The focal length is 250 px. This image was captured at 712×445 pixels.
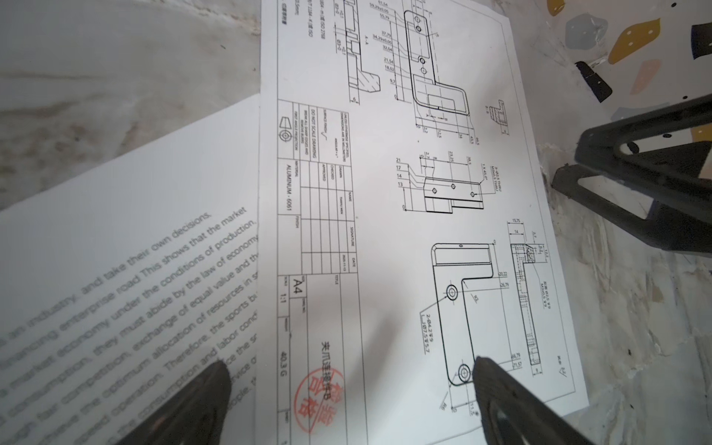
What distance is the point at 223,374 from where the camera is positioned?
8.7 cm

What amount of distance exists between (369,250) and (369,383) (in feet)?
0.19

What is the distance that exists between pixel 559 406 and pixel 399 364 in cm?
11.9

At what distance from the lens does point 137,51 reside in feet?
0.35

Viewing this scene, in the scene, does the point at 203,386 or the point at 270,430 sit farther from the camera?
the point at 270,430

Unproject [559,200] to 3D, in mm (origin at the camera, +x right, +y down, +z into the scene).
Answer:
(167, -26, 198)

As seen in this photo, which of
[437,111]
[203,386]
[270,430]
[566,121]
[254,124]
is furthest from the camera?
[566,121]

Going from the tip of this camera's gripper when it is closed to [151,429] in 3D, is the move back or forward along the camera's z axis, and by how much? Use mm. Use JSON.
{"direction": "back", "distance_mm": 33}

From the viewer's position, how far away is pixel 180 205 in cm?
10.3

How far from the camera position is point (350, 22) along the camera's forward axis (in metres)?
0.15

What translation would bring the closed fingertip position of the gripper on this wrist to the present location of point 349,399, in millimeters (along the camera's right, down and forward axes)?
(0, 19, 18)

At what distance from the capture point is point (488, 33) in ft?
0.68

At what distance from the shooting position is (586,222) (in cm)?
20.6

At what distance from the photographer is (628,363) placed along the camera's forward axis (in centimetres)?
18.9

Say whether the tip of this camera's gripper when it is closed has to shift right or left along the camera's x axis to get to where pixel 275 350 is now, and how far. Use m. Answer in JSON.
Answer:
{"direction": "left", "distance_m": 0.031}

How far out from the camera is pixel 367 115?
0.15 meters

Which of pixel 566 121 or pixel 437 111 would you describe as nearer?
pixel 437 111

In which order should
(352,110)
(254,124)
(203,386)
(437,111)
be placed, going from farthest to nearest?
(437,111) → (352,110) → (254,124) → (203,386)

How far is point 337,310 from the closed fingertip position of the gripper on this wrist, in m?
0.03

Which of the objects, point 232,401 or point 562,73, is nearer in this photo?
point 232,401

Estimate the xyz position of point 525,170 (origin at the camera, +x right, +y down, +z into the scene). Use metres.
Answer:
(0.134, -0.046, 0.190)

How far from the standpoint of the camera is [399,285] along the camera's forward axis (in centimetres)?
13.2

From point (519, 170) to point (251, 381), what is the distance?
0.702 feet

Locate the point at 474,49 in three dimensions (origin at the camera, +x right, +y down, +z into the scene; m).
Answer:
(0.097, -0.136, 0.196)

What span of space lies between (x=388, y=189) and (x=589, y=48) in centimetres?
34.0

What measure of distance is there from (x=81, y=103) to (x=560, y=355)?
0.928 feet

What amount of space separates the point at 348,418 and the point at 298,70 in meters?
0.16
